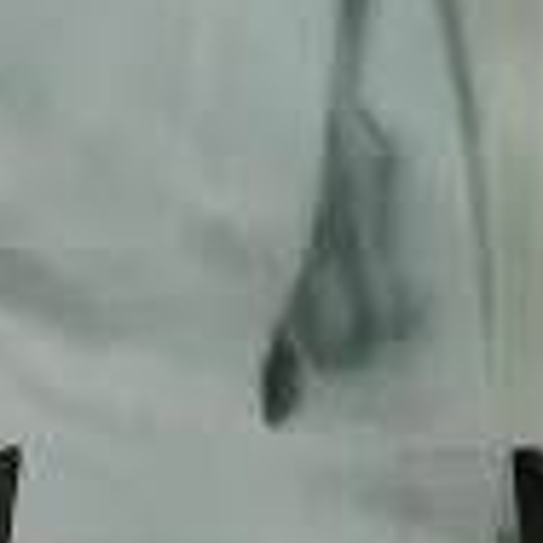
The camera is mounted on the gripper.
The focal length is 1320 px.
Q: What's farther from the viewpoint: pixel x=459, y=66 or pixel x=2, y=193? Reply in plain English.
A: In this photo, of pixel x=459, y=66 and pixel x=2, y=193, the more distant one is pixel x=2, y=193.
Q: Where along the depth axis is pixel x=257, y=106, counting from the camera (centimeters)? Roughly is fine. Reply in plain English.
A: By my estimate, pixel x=257, y=106 is 22 centimeters from the camera.
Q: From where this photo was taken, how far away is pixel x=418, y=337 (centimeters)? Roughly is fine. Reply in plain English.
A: Relative to the camera, pixel x=418, y=337 sits at a depth of 24 centimeters.
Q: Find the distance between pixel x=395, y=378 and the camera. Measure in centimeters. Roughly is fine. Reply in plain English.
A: Looking through the camera, pixel x=395, y=378 is about 25 centimeters away.
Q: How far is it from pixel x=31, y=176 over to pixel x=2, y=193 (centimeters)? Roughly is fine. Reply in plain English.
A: Pixel x=31, y=176 and pixel x=2, y=193 sit about 1 centimeter from each other.
